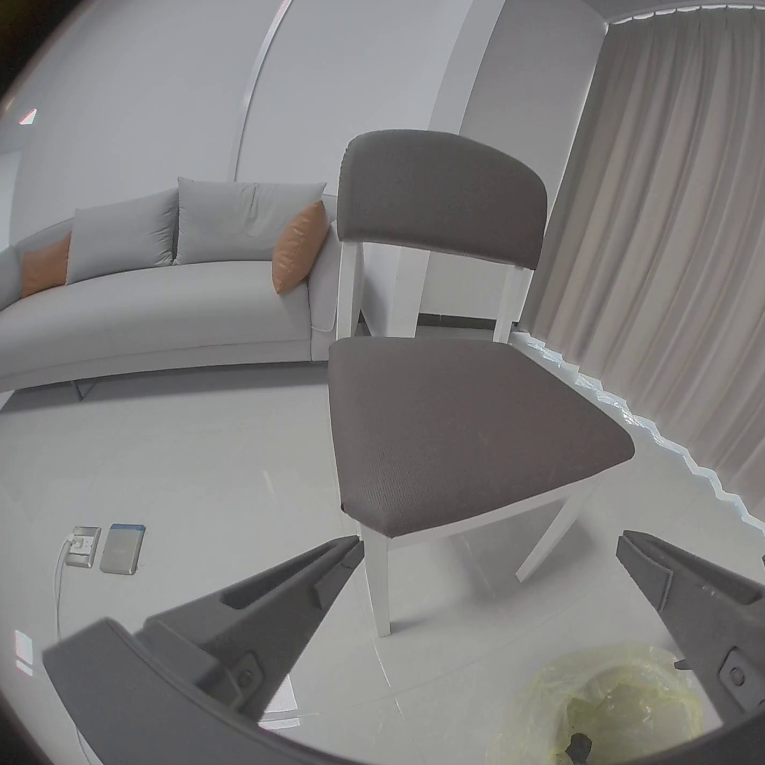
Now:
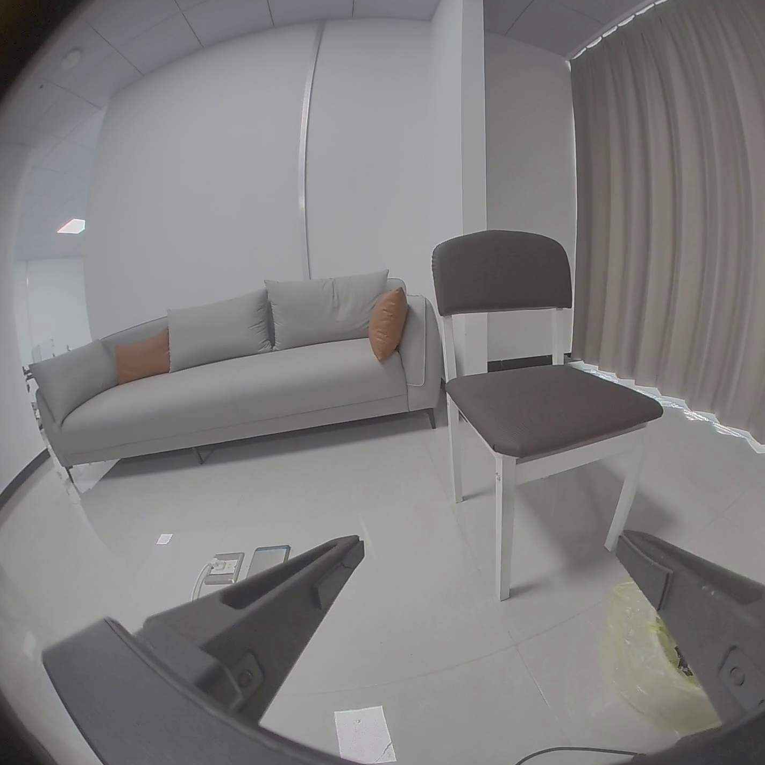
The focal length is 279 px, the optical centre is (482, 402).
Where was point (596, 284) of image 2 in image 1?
[563, 255]
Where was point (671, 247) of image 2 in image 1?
[657, 238]
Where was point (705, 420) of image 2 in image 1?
[643, 427]
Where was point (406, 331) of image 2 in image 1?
[320, 259]
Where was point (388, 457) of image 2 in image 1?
[277, 415]
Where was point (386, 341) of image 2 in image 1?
[290, 268]
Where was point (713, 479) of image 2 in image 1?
[645, 500]
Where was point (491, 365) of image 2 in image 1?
[424, 319]
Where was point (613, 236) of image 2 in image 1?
[596, 209]
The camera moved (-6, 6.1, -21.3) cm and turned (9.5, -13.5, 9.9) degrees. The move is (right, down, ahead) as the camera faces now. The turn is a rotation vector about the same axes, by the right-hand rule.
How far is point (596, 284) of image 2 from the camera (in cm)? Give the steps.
Same point in image 1: (563, 255)
Lens distortion: too large to triangulate
Estimated depth ≈ 201.1 cm
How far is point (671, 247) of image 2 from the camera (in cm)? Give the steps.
Same point in image 1: (657, 238)
Lens distortion: too large to triangulate
Estimated depth ≈ 138.0 cm
